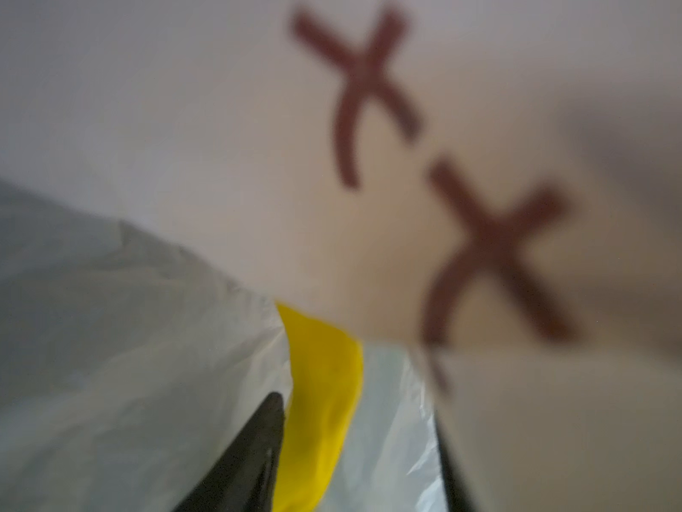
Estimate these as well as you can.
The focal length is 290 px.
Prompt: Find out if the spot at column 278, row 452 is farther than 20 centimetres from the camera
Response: No.

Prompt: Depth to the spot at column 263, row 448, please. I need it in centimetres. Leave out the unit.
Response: 8.6

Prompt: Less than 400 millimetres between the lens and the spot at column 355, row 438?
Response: Yes.

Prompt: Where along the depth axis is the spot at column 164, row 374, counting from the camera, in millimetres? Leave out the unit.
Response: 149

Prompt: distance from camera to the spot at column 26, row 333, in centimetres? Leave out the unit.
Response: 11.6

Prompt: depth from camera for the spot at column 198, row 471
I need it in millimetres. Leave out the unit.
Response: 158

